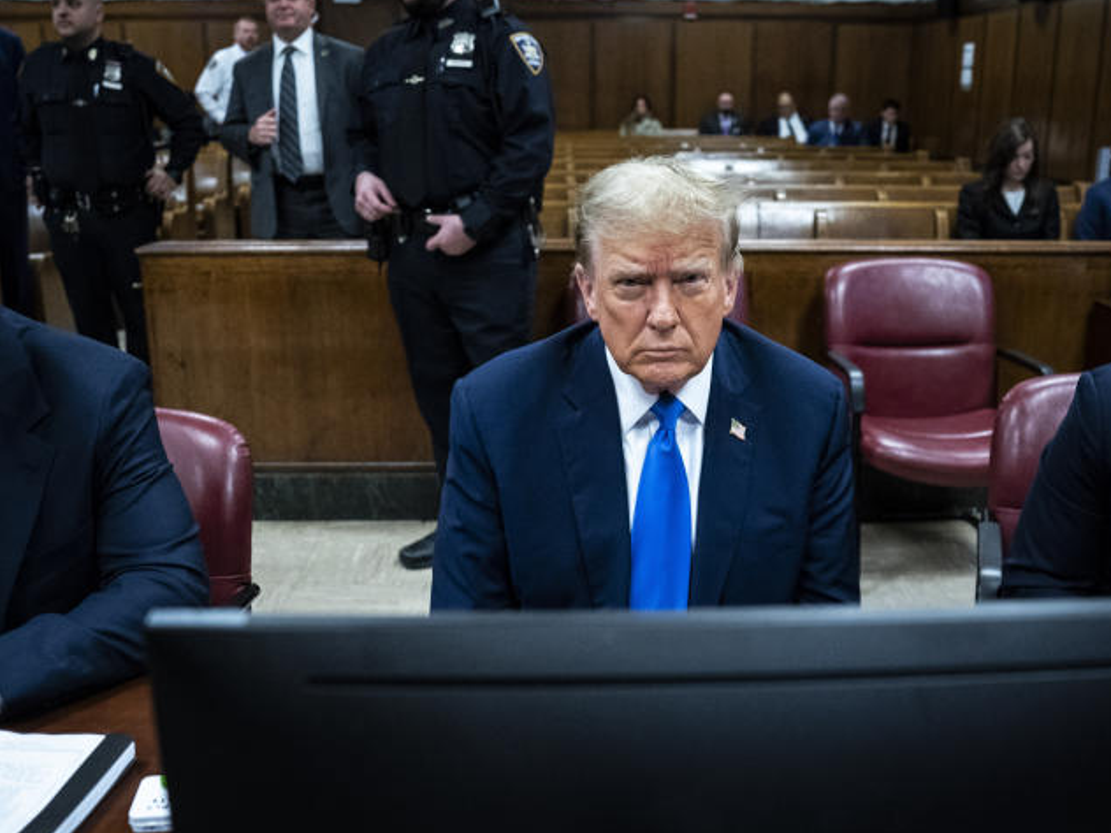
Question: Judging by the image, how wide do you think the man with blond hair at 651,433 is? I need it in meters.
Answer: around 0.49 m

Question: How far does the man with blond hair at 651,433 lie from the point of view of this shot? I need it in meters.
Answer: around 1.63 m

